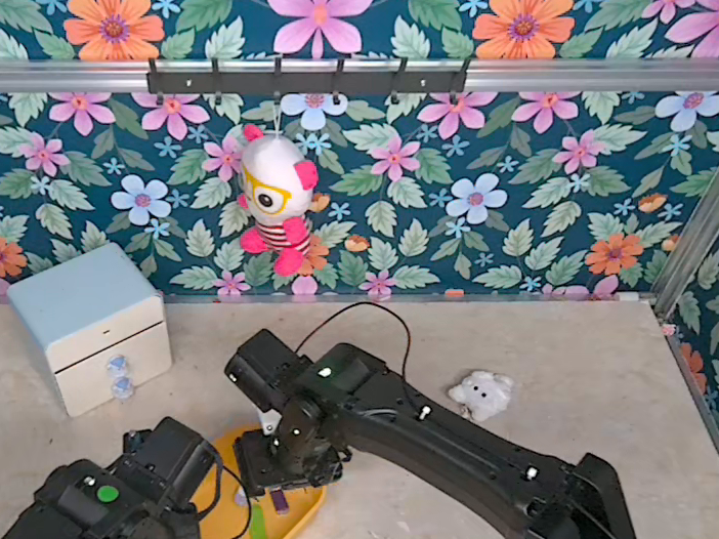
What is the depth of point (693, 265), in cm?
118.6
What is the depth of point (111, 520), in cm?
54.3
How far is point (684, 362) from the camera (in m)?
1.21
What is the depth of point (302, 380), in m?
0.67
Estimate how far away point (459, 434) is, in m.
0.60
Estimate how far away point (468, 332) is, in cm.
119.6
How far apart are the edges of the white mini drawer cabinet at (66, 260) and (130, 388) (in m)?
0.20
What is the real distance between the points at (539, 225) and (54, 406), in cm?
78.3
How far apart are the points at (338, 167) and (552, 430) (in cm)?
48.7
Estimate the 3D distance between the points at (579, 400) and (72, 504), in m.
0.83
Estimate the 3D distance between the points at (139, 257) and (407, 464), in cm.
71.4
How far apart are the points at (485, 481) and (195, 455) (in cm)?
24.0
